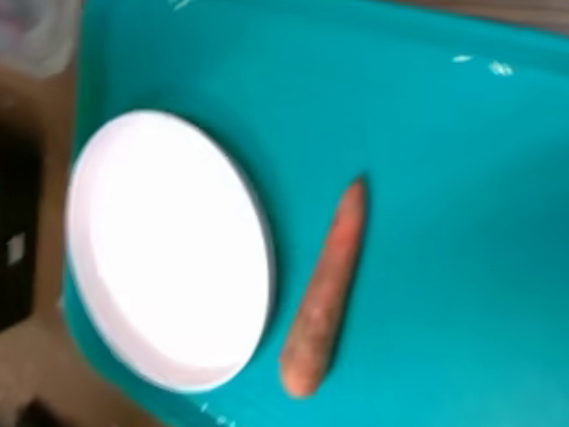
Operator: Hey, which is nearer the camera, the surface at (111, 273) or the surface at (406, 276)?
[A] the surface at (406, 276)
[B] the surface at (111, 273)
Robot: [A] the surface at (406, 276)
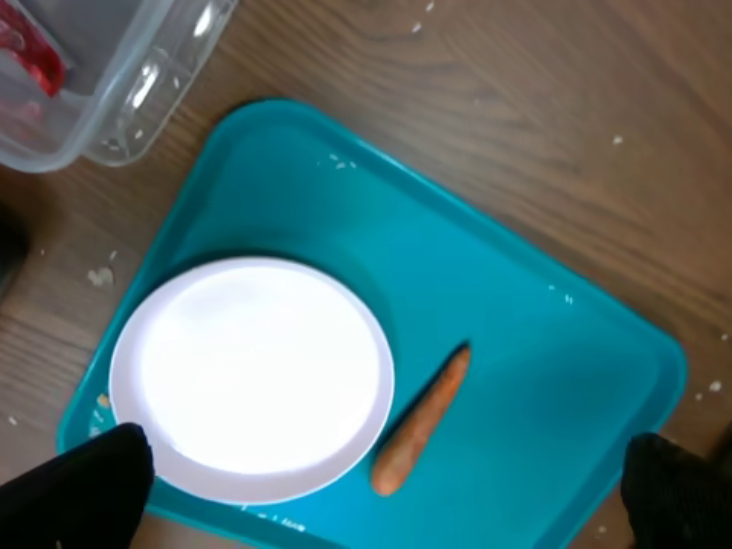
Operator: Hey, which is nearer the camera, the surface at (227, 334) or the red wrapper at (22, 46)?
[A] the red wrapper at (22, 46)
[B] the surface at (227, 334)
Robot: [A] the red wrapper at (22, 46)
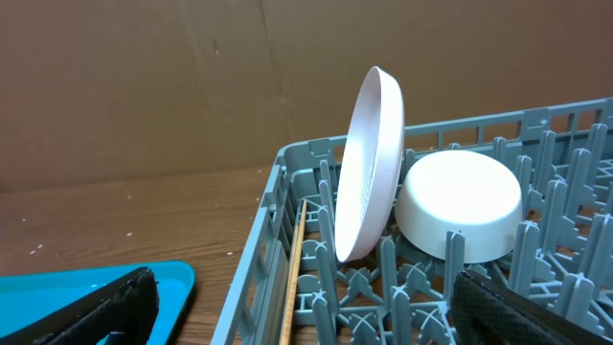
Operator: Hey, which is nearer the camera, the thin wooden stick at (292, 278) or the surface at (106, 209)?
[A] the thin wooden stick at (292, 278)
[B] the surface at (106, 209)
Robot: [A] the thin wooden stick at (292, 278)
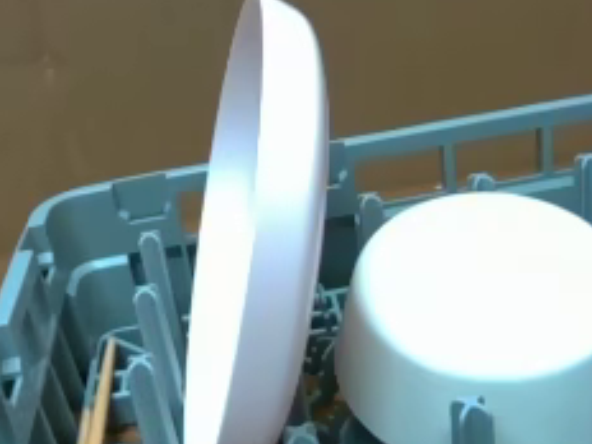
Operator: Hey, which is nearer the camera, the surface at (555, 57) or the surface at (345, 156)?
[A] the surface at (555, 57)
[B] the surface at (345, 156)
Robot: [B] the surface at (345, 156)
